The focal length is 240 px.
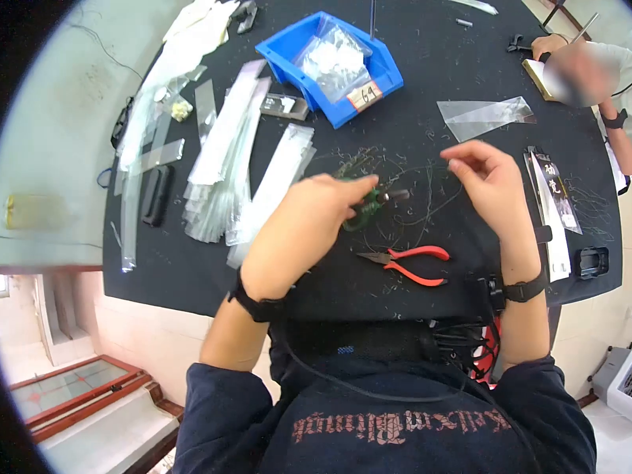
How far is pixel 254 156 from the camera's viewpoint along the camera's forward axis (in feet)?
1.104

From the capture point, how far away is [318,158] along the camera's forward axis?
1.037ft

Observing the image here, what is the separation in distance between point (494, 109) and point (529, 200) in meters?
0.160

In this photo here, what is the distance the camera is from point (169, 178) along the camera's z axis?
36.1cm

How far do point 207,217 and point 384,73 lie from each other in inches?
12.32

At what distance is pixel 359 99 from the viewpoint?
27.6 cm

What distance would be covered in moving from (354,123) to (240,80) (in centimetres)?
23.3

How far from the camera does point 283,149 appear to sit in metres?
0.325

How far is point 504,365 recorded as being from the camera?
9.28 inches

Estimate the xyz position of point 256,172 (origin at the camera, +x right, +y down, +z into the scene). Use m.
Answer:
(-0.086, -0.092, 0.331)

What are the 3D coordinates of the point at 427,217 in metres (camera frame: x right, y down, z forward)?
(0.139, -0.026, 0.284)

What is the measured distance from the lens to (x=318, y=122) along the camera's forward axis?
0.323 m

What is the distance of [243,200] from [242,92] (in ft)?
0.640

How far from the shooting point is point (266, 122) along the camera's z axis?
34.0 cm

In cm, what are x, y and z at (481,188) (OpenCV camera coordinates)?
(17.2, -5.5, 21.1)

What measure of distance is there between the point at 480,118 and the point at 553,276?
0.893 ft

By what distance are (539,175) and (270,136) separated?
41.2cm

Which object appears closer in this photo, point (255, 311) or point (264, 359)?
point (255, 311)

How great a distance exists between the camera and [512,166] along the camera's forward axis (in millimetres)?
192
